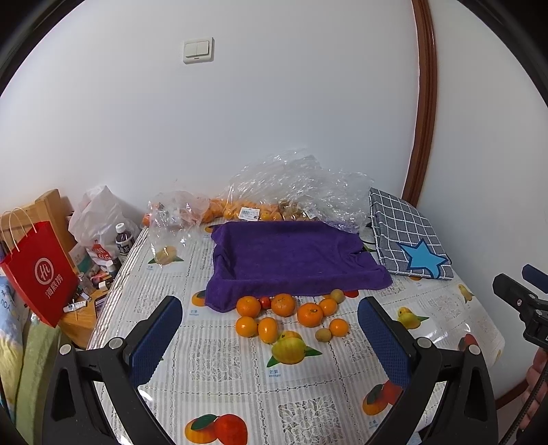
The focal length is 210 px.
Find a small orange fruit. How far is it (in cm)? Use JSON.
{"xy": [248, 306], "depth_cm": 33.3}
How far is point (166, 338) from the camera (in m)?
0.085
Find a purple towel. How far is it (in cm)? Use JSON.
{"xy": [311, 258], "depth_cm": 47.7}
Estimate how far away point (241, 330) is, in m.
0.302
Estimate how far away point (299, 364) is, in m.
0.273
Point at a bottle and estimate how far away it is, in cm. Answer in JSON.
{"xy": [124, 238], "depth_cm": 50.1}
